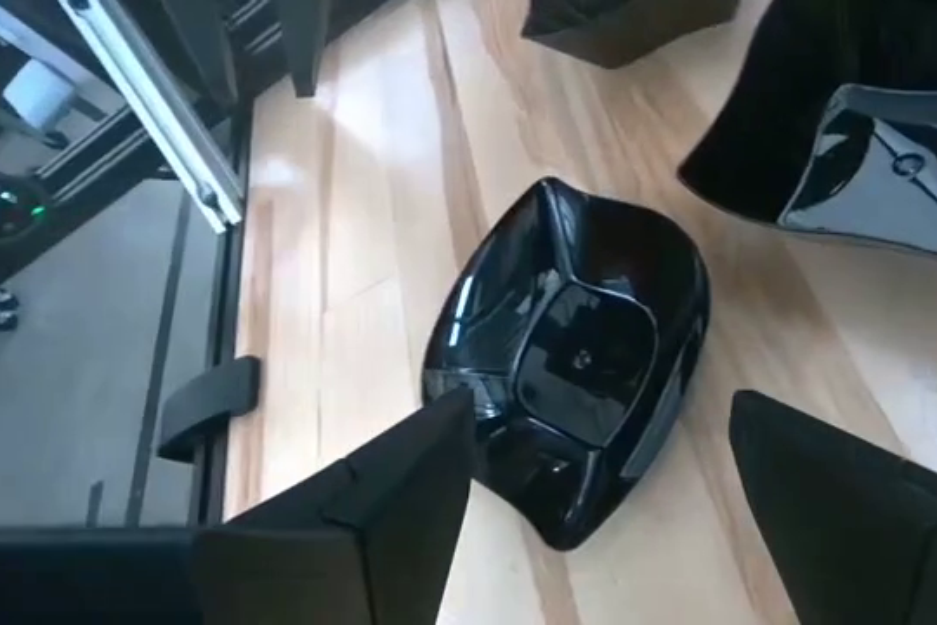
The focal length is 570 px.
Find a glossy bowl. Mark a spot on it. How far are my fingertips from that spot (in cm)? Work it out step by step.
Where the fingertips would meet: pixel (601, 409), depth: about 10.9 cm
Glossy bowl: pixel (571, 297), depth: about 15.9 cm
Forward = object depth - fingertip depth = 15.9 - 10.9 = 5.0 cm
Right of the fingertips: about -0.3 cm
Down from the fingertips: about -2.3 cm
Distance = sqrt(forward^2 + right^2 + down^2) = sqrt(5.0^2 + (-0.3)^2 + (-2.3)^2) = 5.5 cm
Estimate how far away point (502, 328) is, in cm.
16.1
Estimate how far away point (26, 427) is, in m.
1.895
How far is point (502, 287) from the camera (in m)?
0.165
